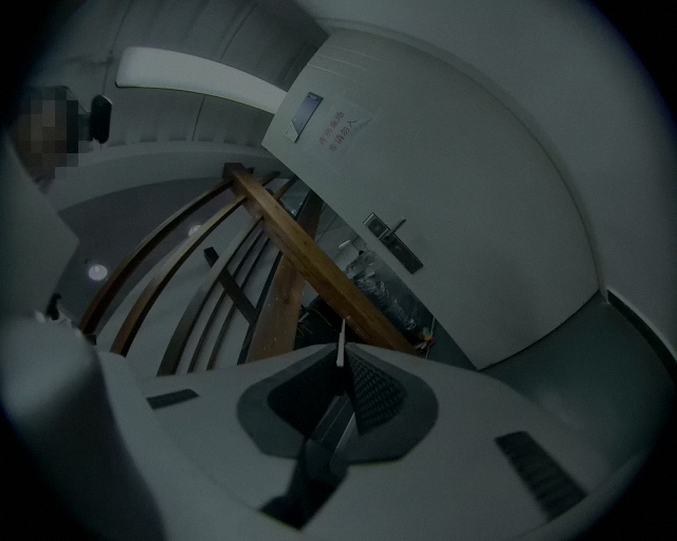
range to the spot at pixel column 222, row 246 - 6.8 feet
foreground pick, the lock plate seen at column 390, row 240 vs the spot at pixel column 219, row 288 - the lock plate seen at column 390, row 240
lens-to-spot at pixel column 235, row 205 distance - 2.9 feet
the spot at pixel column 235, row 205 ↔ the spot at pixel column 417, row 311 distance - 5.8 feet
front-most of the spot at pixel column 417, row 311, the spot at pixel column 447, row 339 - the spot at pixel column 447, row 339
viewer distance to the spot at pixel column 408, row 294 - 5.1 feet
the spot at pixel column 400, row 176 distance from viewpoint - 2.0 feet
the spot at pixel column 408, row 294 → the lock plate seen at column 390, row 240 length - 3.5 feet
